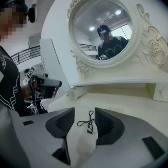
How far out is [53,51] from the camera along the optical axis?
31.13 inches

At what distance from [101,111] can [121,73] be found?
0.261 metres

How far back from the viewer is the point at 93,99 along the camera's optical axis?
0.936 ft

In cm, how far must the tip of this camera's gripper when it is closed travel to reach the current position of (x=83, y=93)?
28.1

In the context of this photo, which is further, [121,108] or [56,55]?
[56,55]

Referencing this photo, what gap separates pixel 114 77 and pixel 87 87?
0.710ft

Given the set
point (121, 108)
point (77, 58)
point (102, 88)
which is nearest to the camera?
point (121, 108)

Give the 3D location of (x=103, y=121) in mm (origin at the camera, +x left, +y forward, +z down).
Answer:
(-33, 70, 65)

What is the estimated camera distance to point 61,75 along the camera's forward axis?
2.934ft

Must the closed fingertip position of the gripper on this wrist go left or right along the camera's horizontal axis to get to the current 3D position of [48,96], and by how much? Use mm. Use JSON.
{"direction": "left", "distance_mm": 159}

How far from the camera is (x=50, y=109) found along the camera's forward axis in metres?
0.320

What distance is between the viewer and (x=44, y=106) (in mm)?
676

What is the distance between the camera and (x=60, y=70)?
88.1cm

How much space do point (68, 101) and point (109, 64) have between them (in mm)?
389

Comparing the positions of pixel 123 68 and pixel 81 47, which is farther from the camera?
pixel 81 47

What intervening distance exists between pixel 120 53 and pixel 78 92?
0.349m

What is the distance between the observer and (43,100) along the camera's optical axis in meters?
0.684

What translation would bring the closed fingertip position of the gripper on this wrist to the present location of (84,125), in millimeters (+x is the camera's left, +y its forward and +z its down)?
(-7, 38, 94)

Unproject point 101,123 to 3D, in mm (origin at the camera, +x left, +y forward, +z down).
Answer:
(-32, 75, 73)

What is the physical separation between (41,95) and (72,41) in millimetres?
490

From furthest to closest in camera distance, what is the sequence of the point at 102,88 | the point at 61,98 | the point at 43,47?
the point at 43,47
the point at 61,98
the point at 102,88

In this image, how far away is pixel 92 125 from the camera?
13.4 centimetres

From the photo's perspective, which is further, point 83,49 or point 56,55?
point 56,55

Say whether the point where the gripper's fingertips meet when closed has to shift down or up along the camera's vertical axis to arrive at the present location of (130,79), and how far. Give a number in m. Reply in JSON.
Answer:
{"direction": "up", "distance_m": 0.068}

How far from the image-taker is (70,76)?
2.577 ft

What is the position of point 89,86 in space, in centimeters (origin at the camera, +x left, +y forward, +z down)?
(-4.2, 40.3, 2.6)

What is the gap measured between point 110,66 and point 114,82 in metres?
0.123
